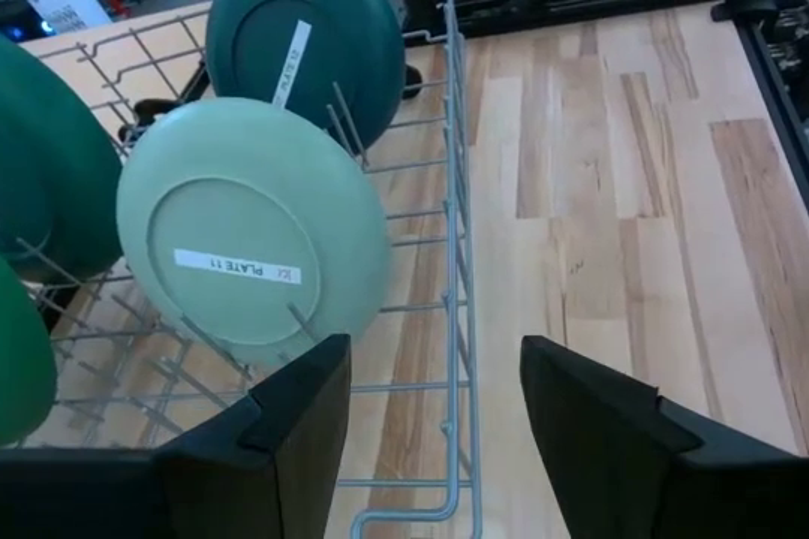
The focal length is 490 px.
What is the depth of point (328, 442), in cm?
8.4
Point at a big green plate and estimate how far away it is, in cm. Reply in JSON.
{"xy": [252, 222], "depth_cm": 29.4}
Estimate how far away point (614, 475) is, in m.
0.069
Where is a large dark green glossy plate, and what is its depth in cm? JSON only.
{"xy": [288, 47], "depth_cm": 43.1}
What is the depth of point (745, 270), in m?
0.364
